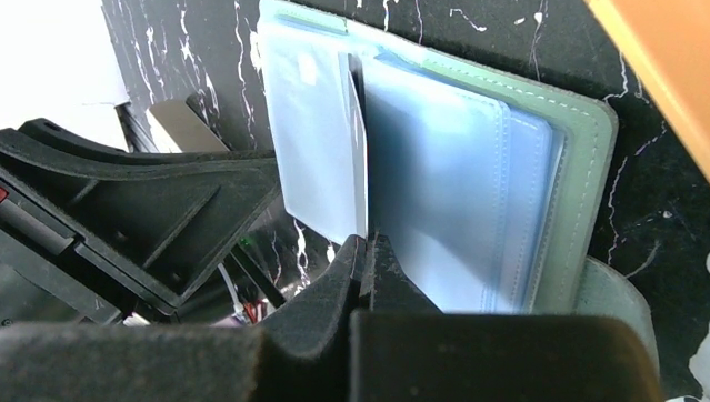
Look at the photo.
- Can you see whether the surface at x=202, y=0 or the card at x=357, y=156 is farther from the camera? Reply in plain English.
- The surface at x=202, y=0 is the more distant one.
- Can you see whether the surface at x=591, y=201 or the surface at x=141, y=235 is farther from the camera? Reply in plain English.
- The surface at x=141, y=235 is the more distant one.
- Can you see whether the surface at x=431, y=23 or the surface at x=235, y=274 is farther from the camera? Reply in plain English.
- The surface at x=235, y=274 is the more distant one.
